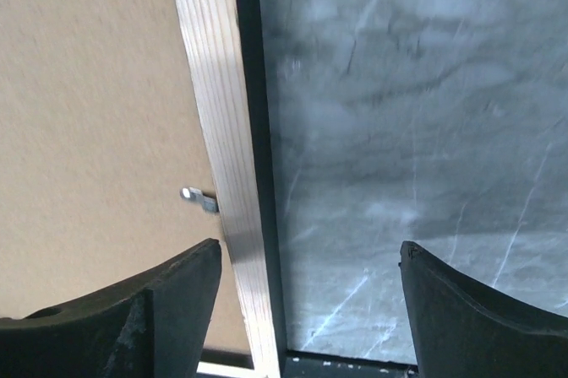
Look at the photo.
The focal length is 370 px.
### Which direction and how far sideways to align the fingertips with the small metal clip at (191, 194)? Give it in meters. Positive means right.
-0.049

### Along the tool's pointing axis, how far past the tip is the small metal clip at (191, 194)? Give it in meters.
0.018

